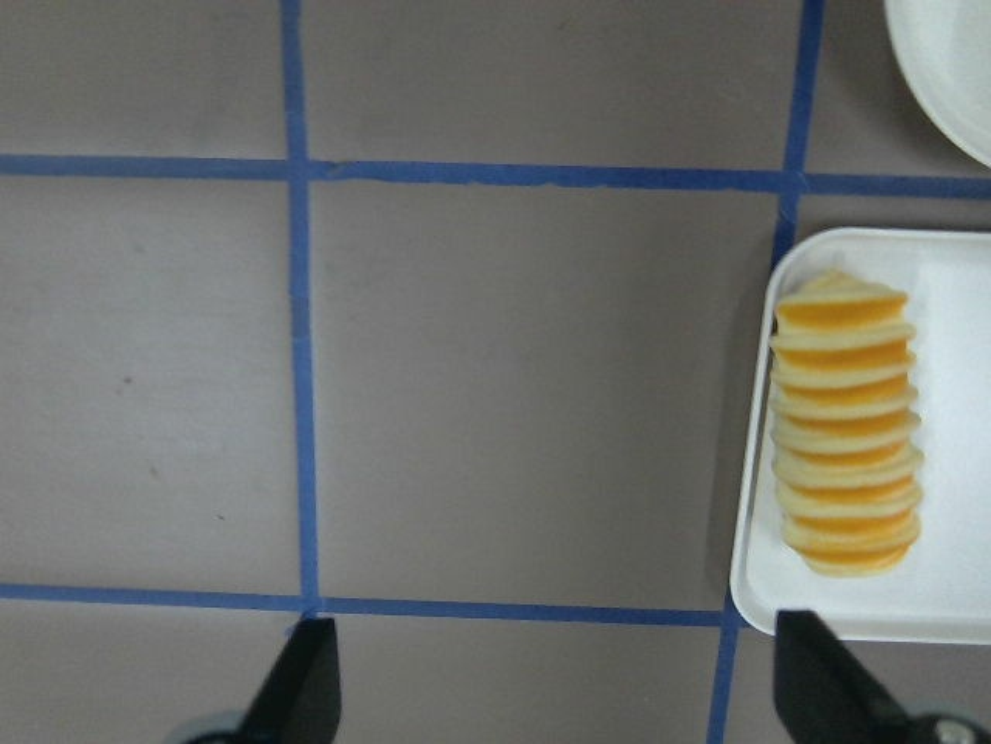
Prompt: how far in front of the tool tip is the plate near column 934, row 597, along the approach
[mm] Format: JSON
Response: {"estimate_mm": 229}

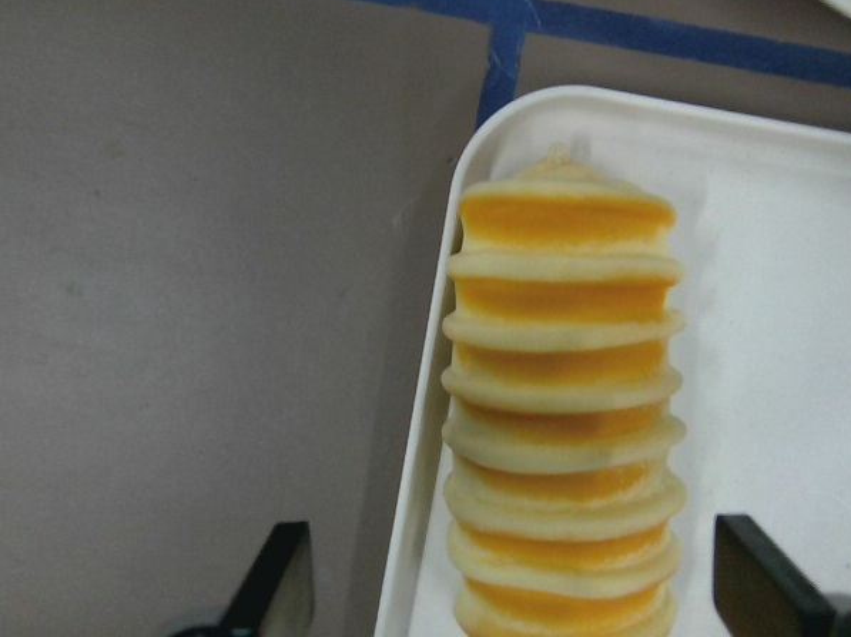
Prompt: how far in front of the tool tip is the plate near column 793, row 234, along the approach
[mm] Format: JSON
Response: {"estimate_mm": 50}

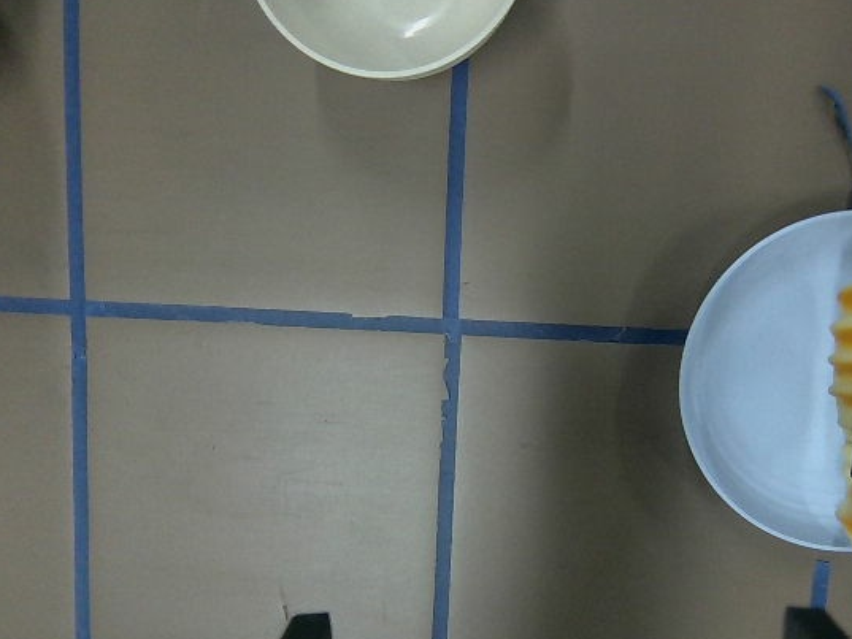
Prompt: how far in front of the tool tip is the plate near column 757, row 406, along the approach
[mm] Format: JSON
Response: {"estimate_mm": 295}

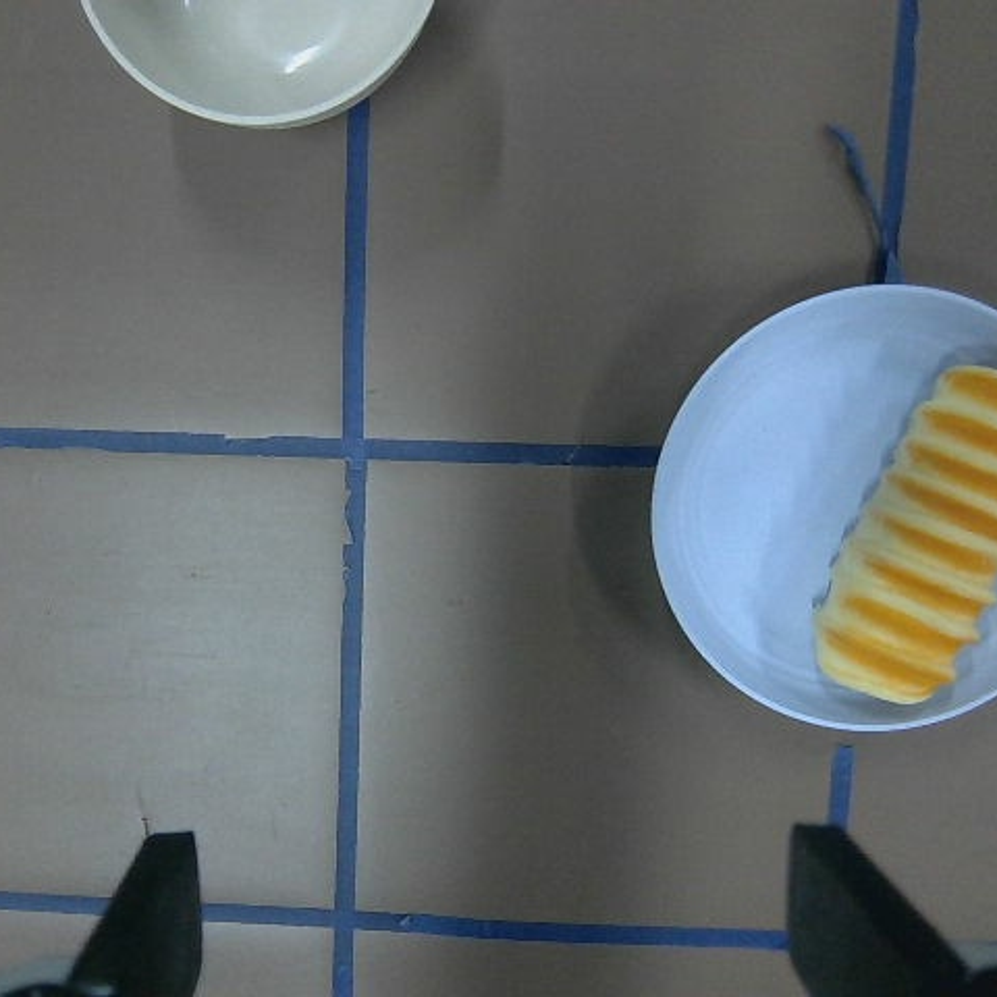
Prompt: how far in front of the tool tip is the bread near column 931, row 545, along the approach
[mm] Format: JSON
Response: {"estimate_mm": 254}

